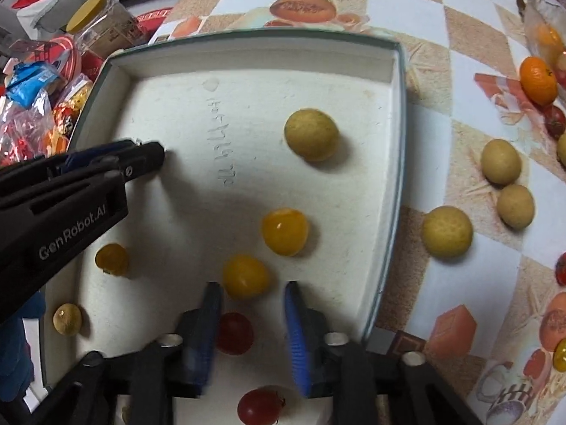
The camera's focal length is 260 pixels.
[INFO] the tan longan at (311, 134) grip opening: 1 inch
